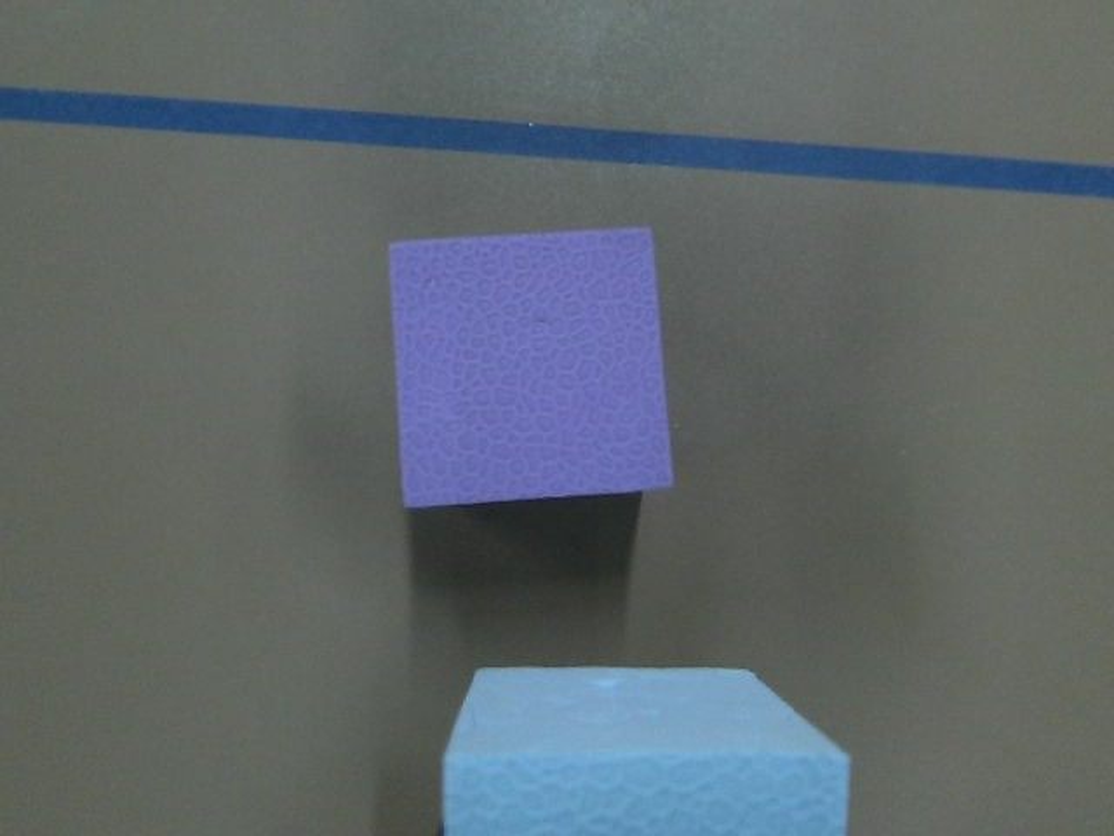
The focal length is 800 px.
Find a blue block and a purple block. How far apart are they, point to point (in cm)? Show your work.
Blue block: pixel (644, 758), depth ~ 12.1 cm
Purple block: pixel (530, 368), depth ~ 18.0 cm
Offset in the image plane ~ 6.5 cm
Depth offset = 18.0 - 12.1 = 5.9 cm
Total distance = sqrt(offset in the image plane**2 + depth offset**2) = sqrt(6.5**2 + 5.9**2) = 8.8 cm
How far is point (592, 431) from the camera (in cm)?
18.0
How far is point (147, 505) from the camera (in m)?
0.24
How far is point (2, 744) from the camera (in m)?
0.23
